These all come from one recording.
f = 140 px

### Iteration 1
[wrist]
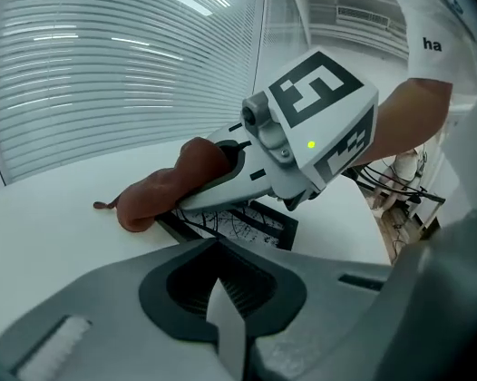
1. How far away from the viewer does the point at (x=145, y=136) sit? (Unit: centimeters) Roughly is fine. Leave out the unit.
35

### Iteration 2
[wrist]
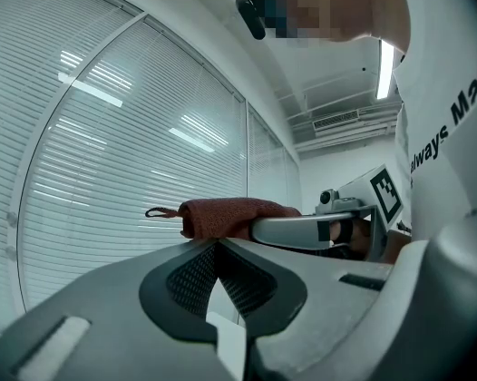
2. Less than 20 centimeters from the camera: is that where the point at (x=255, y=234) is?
yes
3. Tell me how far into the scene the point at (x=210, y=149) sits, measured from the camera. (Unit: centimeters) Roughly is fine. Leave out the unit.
70
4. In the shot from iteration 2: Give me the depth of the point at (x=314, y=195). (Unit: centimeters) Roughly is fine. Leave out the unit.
252
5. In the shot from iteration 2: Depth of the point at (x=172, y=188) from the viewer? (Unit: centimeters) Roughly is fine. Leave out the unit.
52
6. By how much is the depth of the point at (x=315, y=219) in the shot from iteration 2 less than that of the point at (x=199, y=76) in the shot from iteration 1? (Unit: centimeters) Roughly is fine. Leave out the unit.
28
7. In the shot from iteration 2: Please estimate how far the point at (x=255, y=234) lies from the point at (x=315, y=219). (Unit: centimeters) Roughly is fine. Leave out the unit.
6
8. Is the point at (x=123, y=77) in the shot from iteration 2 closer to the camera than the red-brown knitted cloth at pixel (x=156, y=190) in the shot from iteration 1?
no
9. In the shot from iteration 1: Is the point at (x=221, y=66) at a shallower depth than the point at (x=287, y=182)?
no
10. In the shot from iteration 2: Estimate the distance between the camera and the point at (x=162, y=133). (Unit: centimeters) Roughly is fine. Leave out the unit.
49
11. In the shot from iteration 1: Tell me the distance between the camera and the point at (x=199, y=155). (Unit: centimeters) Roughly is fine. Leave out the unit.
13
